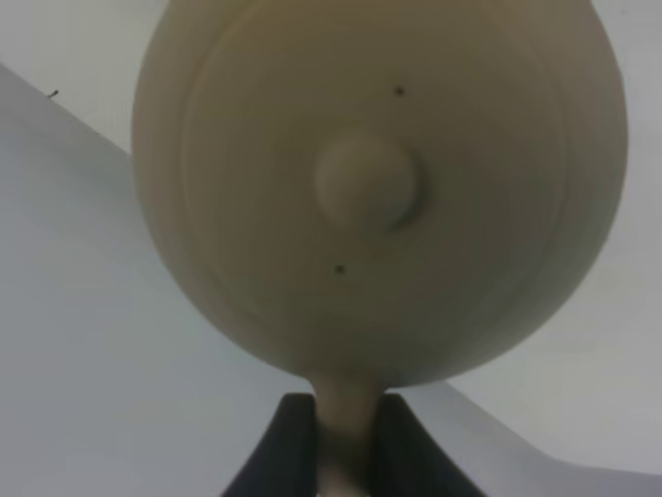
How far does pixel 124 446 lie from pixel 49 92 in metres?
0.189

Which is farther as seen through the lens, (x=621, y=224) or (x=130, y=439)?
(x=130, y=439)

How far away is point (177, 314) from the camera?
0.359 metres

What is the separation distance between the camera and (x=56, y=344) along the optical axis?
331 millimetres

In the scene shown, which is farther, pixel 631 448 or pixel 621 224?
pixel 631 448

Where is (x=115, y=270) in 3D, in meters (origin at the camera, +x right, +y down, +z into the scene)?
(-0.115, 0.013, 0.340)

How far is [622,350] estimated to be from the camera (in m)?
0.322

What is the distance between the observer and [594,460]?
1.432 feet

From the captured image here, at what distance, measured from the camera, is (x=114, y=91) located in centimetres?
27.8

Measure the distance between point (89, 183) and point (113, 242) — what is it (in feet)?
0.109

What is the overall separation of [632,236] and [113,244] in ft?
0.825

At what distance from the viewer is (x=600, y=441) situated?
408 mm

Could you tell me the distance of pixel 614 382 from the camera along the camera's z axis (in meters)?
0.346

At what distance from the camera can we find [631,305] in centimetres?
29.4

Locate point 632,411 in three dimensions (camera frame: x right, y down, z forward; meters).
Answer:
(0.174, 0.095, 0.366)

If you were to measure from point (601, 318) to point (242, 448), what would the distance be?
210mm
